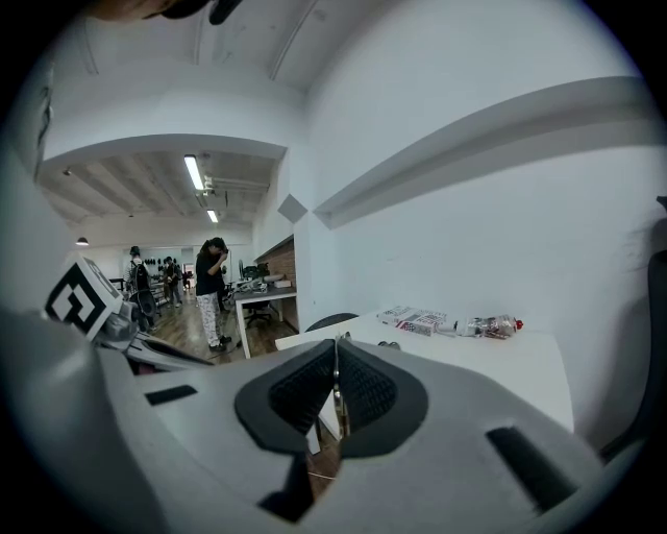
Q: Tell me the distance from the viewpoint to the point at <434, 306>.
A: 61.9 centimeters
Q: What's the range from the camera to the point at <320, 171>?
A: 109.6 centimeters
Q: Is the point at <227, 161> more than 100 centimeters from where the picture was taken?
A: yes
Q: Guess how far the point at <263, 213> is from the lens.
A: 364.1 centimeters
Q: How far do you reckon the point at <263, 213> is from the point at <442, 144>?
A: 395.2 centimeters
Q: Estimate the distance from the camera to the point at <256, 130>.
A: 107.1 centimeters
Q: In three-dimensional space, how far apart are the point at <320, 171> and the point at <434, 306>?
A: 115.1 centimeters
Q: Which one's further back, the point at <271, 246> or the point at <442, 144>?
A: the point at <271, 246>
